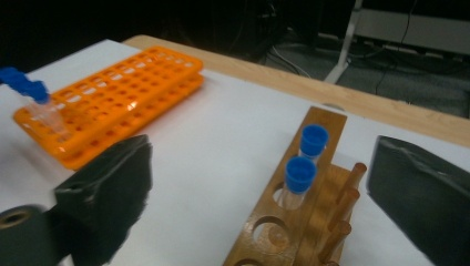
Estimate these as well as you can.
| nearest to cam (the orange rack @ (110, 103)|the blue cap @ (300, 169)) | the blue cap |
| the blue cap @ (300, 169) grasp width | 0.015 m |
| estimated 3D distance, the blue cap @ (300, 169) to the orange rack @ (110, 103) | 0.280 m |
